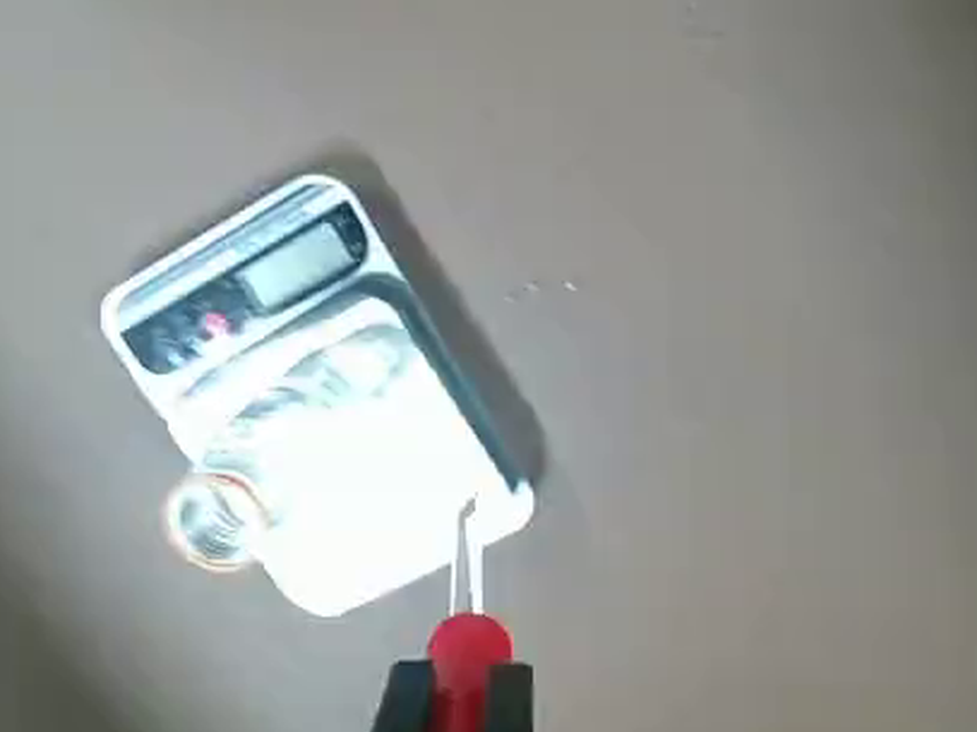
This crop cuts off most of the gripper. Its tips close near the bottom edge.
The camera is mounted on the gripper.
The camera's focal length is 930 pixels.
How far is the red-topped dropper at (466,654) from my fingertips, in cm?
0.9 centimeters
